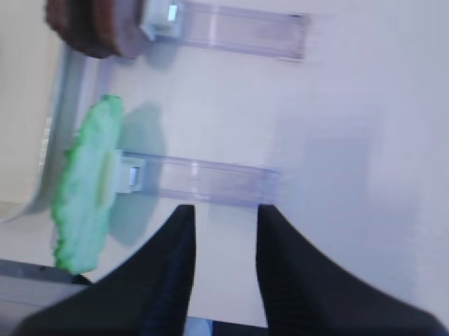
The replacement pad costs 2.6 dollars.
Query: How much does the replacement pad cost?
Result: 2.6 dollars
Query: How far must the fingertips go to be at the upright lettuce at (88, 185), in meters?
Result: 0.126 m.
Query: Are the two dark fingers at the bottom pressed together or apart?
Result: They are apart, with a gap between them.
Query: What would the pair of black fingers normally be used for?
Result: They are used for gripping and picking things up.
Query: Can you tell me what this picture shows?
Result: A blurry close-up view over a pale surface with clear strips, some colourful objects along the left side and two dark prongs at the bottom.
